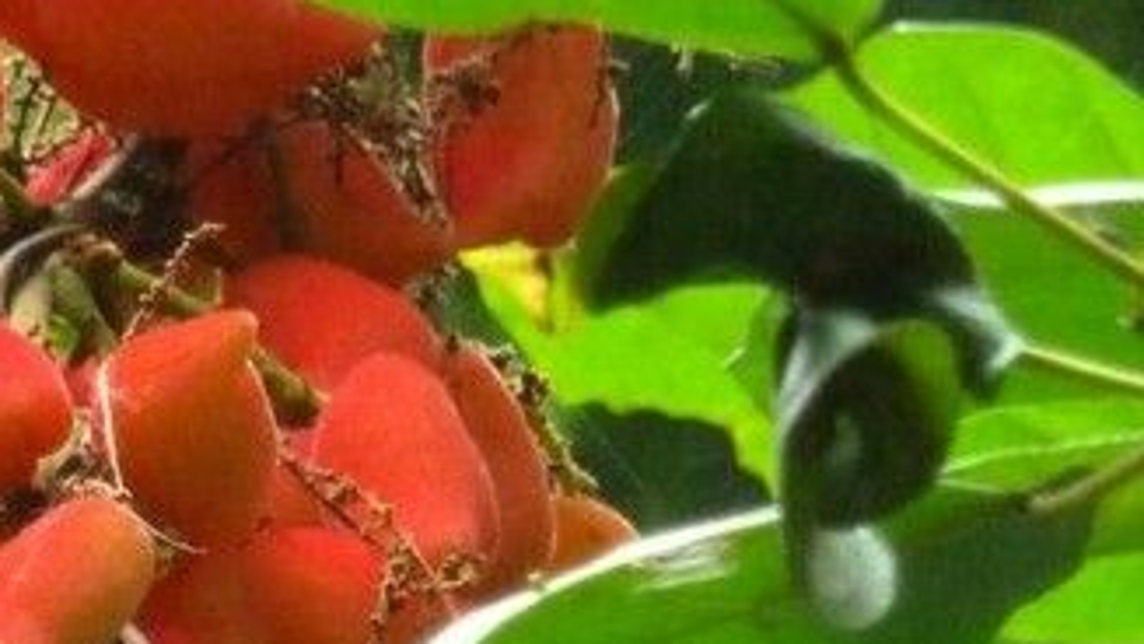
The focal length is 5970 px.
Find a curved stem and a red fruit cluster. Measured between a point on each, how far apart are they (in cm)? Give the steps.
Curved stem: pixel (190, 306), depth ≈ 53.1 cm
Red fruit cluster: pixel (33, 460), depth ≈ 50.8 cm
Difference across the image ≈ 2.0 cm
Depth difference = 53.1 − 50.8 = 2.3 cm
Total distance = √(difference across the image² + depth difference²) = √(2.0² + 2.3²) = 3.0 cm
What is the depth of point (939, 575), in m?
0.493
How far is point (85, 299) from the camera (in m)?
0.538
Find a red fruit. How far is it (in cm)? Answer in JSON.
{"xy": [166, 33], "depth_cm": 52.4}
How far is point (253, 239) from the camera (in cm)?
54.9
